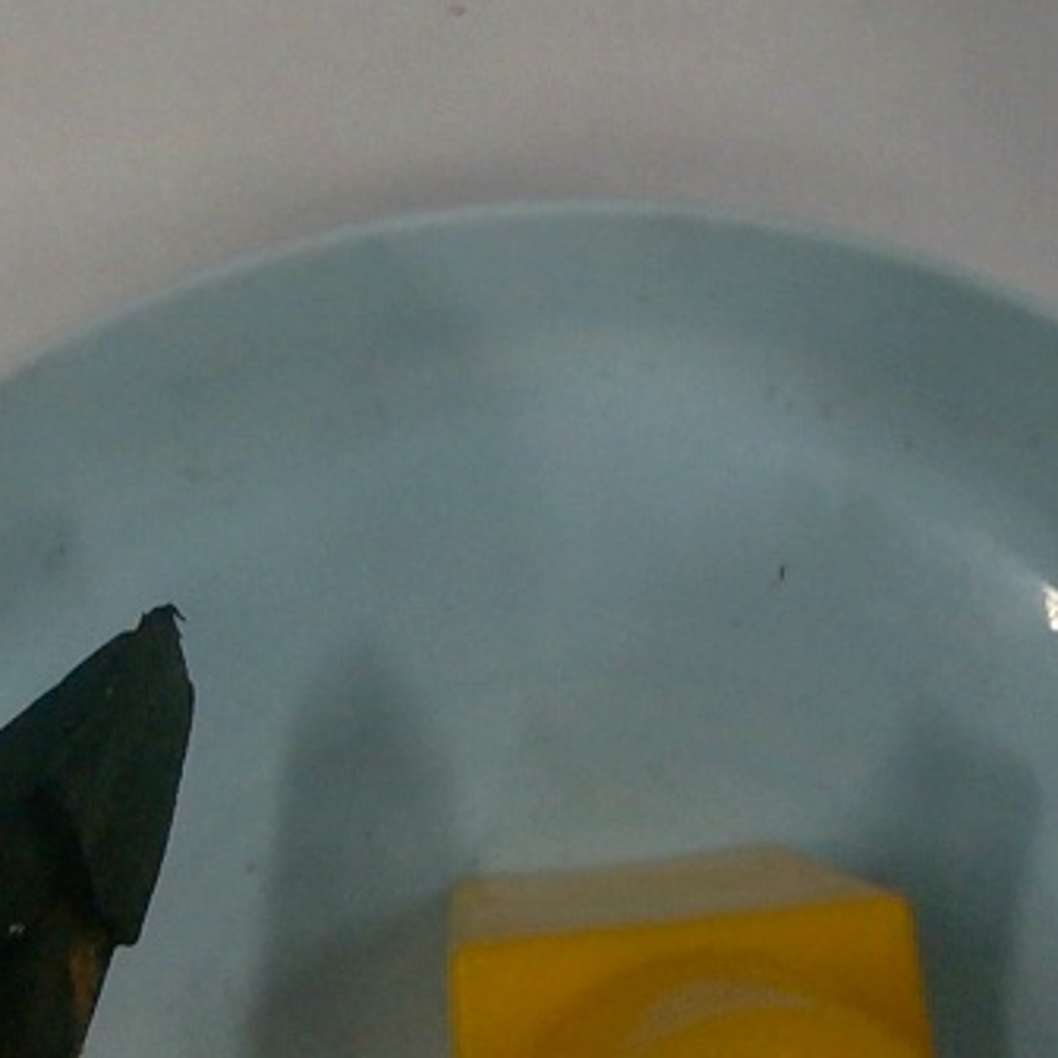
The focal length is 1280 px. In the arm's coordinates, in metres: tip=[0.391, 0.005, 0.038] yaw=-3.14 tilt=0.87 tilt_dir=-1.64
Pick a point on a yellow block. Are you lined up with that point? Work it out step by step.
Yellow block: at (691, 996)
Going straight down, the gripper lands at: (660, 708)
Offset right in the image ≈ -0.004 m
Offset up in the image ≈ -0.021 m
Image right, in the arm's axes = (cos(yaw), sin(yaw)) = (cos(-3.14), sin(-3.14)) = (-1.000, -0.002)
Image up, in the arm's axes = (-sin(yaw), cos(yaw)) = (0.002, -1.000)
Move = offset right * image right + offset up * image up = -0.004 * (-1.000, -0.002) + (-0.021) * (0.002, -1.000) = (0.004, 0.021) m
Target = tip + move = (0.391, 0.005) + (0.004, 0.021) = (0.395, 0.026) m
Distance to move = sqrt(0.004^2 + 0.021^2) = 0.021 m
Lined up (within 0.02 m)? 0.021 >= 0.02, so no
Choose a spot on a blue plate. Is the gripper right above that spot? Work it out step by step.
Blue plate: at (596, 495)
Going straight down, the gripper lands at: (660, 708)
Offset right in the image ≈ -0.005 m
Offset up in the image ≈ 0.021 m
Image right, in the arm's axes = (cos(yaw), sin(yaw)) = (cos(-3.14), sin(-3.14)) = (-1.000, -0.002)
Image up, in the arm's axes = (-sin(yaw), cos(yaw)) = (0.002, -1.000)
Move = offset right * image right + offset up * image up = -0.005 * (-1.000, -0.002) + 0.021 * (0.002, -1.000) = (0.005, -0.021) m
Target = tip + move = (0.391, 0.005) + (0.005, -0.021) = (0.396, -0.016) m
Distance to move = sqrt(0.005^2 + (-0.021)^2) = 0.022 m
Lined up (within 0.02 m)? 0.022 >= 0.02, so no
